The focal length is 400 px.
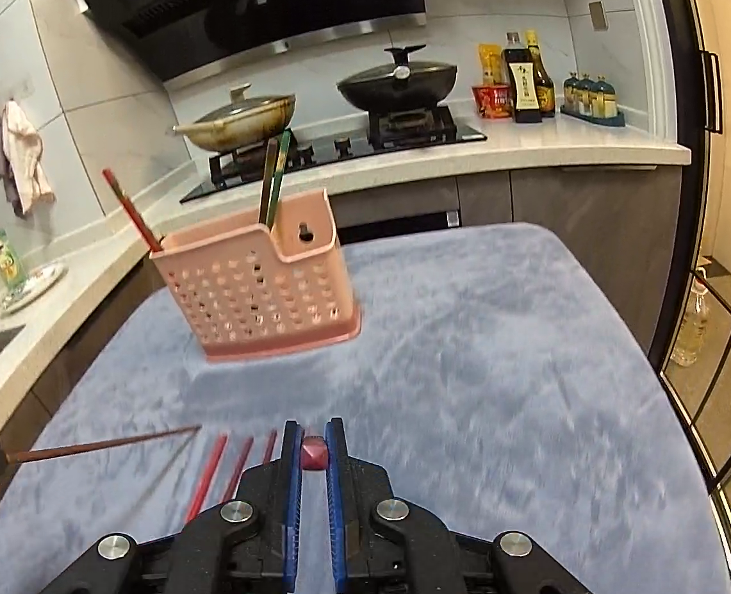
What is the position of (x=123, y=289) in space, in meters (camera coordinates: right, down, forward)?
(-0.479, -0.024, 0.687)

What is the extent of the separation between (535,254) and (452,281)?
125mm

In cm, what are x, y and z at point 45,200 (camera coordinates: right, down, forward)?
(-81.5, -28.1, 76.4)

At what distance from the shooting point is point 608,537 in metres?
0.182

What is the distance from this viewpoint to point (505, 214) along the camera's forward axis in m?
0.829

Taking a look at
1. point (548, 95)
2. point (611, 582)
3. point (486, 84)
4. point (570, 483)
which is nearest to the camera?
point (611, 582)

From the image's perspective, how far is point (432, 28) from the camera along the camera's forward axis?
3.560 ft

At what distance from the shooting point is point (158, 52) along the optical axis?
0.977m

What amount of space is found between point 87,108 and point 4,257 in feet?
1.516

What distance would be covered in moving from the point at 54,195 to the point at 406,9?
1.135 m

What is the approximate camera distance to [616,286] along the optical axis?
0.913 metres

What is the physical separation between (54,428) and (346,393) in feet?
1.275

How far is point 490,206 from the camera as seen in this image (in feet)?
2.697

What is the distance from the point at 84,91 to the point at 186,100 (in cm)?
49.5

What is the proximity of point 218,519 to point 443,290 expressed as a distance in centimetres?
40.6

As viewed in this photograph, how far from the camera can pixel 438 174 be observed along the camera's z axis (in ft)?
2.549

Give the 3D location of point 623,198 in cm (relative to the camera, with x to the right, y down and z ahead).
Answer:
(62.3, -24.7, 78.5)

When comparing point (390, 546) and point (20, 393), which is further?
point (20, 393)

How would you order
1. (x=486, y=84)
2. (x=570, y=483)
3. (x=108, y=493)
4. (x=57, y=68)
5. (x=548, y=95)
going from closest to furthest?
(x=570, y=483) → (x=108, y=493) → (x=57, y=68) → (x=548, y=95) → (x=486, y=84)

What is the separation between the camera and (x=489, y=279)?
45.3 cm

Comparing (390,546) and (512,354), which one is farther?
(512,354)

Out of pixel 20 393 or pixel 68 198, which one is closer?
pixel 20 393

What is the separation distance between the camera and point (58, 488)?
288 mm
